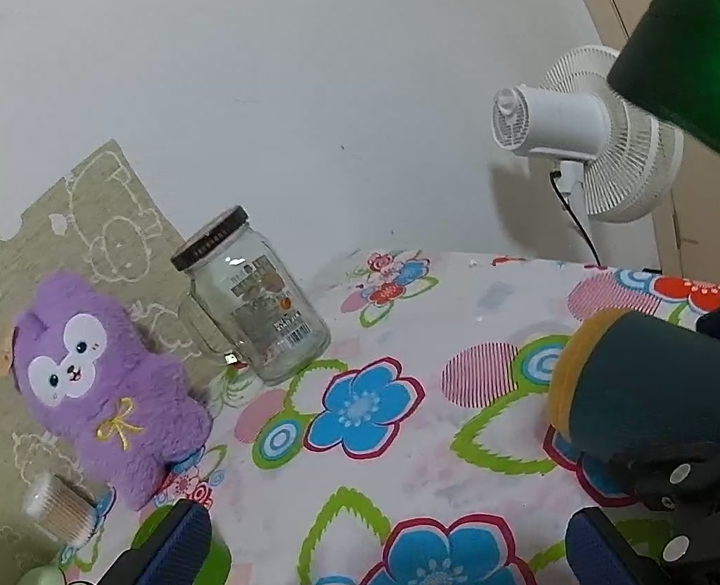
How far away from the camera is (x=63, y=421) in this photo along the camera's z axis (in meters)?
0.297

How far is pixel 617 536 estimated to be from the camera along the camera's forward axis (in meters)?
0.075

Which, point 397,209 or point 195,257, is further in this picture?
point 397,209

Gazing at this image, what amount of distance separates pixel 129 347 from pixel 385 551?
11.06 inches

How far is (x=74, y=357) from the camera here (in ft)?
1.012

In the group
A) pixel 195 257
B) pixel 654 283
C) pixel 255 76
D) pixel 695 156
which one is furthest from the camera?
pixel 695 156

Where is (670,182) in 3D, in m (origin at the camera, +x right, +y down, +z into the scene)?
(0.425, -0.181, 0.476)

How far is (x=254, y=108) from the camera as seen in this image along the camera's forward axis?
0.469 m

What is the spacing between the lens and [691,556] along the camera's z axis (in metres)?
0.053

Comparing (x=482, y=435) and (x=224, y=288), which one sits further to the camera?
(x=224, y=288)

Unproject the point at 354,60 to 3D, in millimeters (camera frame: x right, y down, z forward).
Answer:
(-12, -326, 533)

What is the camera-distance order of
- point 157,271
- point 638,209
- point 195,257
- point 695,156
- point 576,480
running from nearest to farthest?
1. point 576,480
2. point 195,257
3. point 157,271
4. point 638,209
5. point 695,156

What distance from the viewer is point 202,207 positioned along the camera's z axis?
447 mm

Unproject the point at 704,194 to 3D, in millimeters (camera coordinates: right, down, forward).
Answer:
(908, -325, 865)

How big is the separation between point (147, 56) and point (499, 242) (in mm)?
604

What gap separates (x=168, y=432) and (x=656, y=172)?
64.8 cm

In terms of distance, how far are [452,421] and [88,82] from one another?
48.4 cm

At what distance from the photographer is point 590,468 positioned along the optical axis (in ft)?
0.516

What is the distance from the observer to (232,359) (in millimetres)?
453

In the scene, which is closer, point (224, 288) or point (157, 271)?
point (224, 288)

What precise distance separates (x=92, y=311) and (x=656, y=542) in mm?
427

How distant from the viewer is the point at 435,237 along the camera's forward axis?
63.1 centimetres

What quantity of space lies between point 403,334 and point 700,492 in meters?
0.262
